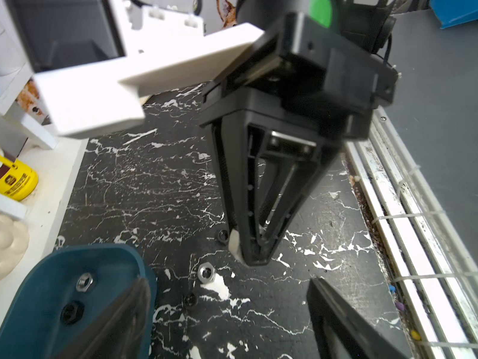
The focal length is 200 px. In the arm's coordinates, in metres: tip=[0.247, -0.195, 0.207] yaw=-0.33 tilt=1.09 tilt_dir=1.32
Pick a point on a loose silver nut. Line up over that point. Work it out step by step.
Loose silver nut: pixel (205, 273)
Spot straight below the gripper: (251, 311)
Gap right in the picture ≈ -0.061 m
Gap up in the picture ≈ 0.043 m
Picture right, in the arm's axes = (cos(yaw), sin(yaw)) = (cos(-0.33), sin(-0.33)) = (0.946, -0.324)
Picture up, in the arm's axes = (-sin(yaw), cos(yaw)) = (0.324, 0.946)
Move = gap right × picture right + gap up × picture up = -0.061 × (0.946, -0.324) + 0.043 × (0.324, 0.946) = (-0.044, 0.060) m
New position = tip + move = (0.247, -0.195) + (-0.044, 0.060) = (0.203, -0.135) m
Length of the move = √((-0.044)² + 0.060²) = 0.074 m
Lined up to begin with (within 0.02 m)? 0.074 ≥ 0.02, so no
